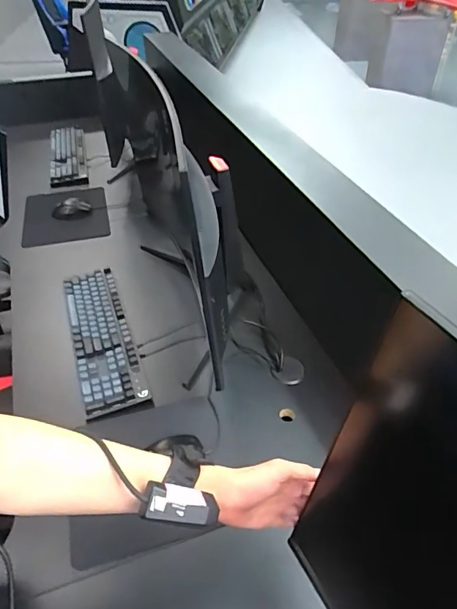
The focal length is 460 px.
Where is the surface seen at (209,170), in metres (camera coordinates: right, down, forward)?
(-0.040, -0.279, 0.948)

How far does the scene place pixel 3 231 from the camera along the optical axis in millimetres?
1322

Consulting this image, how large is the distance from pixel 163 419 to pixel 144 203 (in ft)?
2.55

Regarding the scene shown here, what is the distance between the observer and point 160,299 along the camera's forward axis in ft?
3.90

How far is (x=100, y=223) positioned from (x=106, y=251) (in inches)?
5.18

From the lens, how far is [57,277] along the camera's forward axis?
1.24m

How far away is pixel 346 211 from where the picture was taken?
3.046 ft

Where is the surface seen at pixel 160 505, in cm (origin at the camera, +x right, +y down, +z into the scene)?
(-6.3, 18.5, 42.0)

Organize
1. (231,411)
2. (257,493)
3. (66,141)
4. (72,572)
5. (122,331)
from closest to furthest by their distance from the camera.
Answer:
(257,493)
(72,572)
(231,411)
(122,331)
(66,141)

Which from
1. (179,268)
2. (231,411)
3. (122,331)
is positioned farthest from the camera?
(179,268)

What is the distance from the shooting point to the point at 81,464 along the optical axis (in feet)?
1.39

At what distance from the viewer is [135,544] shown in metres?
0.71

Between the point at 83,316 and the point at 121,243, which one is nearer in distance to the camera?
the point at 83,316

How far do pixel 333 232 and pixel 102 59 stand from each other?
920mm

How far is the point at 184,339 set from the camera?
1.03m

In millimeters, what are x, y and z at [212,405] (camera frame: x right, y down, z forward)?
(-31, 200, 898)

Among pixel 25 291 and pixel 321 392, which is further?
pixel 25 291

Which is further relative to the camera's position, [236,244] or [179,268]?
[179,268]

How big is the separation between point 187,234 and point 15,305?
50.1cm

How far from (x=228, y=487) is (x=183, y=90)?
1.33 m

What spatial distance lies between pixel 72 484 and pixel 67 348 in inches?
32.95

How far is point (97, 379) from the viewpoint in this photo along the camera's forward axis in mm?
916

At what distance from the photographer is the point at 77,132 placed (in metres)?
1.80
